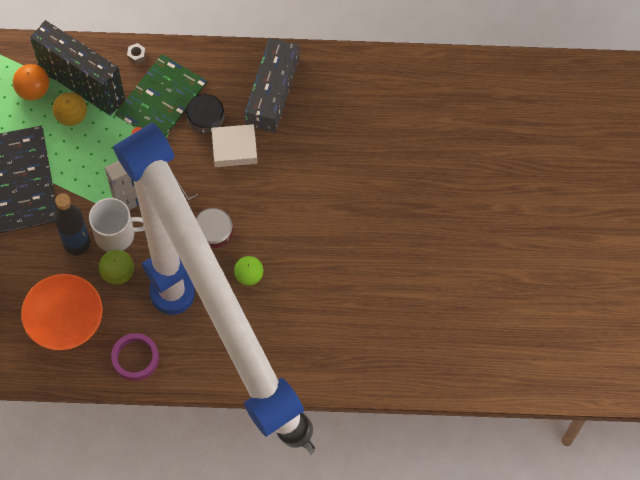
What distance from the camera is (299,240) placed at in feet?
11.395

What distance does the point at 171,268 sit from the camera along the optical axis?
3211 mm

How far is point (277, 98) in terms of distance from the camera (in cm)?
353.0

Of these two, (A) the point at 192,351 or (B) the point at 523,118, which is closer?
(A) the point at 192,351

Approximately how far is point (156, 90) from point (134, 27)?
833 millimetres

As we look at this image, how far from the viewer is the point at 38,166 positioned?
3.520m

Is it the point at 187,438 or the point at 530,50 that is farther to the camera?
the point at 187,438

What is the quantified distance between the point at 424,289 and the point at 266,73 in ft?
1.987

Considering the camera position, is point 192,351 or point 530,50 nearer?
point 192,351

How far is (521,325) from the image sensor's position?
340.5 cm

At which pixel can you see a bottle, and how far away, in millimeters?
[71, 226], 3316 millimeters

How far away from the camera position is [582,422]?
3743mm

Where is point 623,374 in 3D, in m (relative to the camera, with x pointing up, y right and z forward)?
(-0.286, 0.646, 3.367)

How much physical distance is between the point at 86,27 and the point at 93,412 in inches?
43.53

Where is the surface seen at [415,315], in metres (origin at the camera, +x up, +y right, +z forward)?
(-0.163, 0.206, 3.410)

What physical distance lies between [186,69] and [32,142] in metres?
0.387

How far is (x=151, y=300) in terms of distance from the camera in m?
3.395

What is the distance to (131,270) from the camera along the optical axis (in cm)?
339.1
